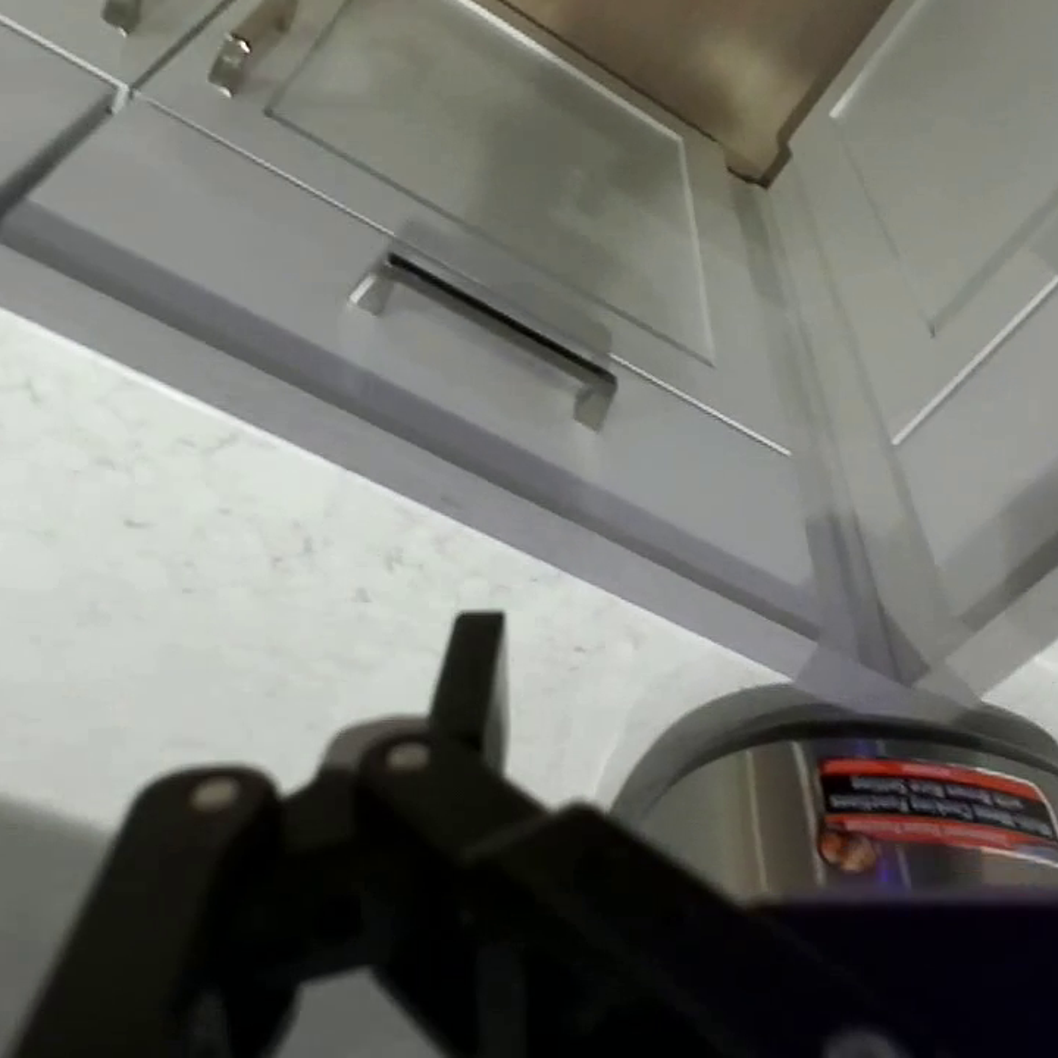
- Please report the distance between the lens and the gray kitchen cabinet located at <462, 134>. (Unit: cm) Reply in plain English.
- I'd say 75.4cm.
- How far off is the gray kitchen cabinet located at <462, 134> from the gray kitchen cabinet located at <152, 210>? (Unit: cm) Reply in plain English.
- Looks like 31.8cm.
